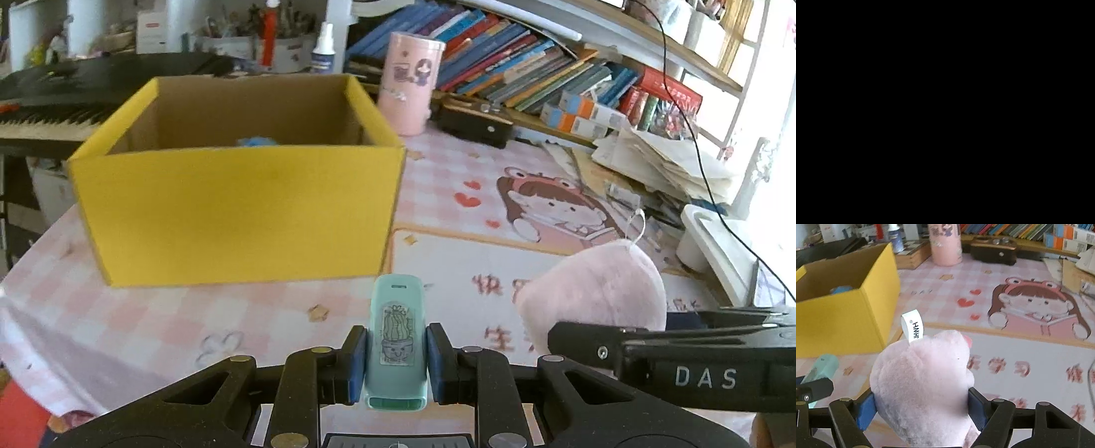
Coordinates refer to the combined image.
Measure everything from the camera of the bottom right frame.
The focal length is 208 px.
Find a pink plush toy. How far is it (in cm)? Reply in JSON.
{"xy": [926, 387], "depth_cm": 11.0}
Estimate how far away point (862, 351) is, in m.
0.33
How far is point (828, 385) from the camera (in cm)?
18.2
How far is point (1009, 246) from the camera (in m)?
0.48
